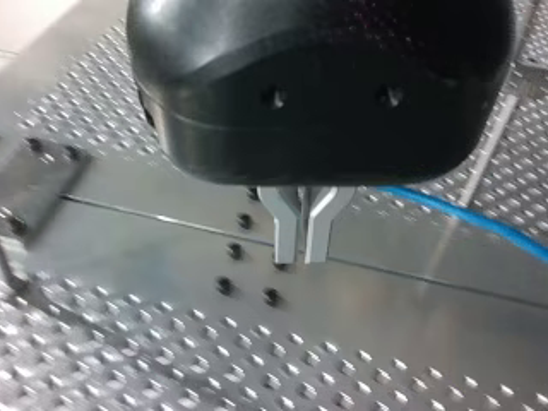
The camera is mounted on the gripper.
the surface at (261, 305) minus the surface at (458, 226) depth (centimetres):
-7.3
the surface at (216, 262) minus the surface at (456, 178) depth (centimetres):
-9.4
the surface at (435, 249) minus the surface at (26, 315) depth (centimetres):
7.8
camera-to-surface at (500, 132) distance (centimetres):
35.6
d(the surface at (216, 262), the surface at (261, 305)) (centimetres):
4.4
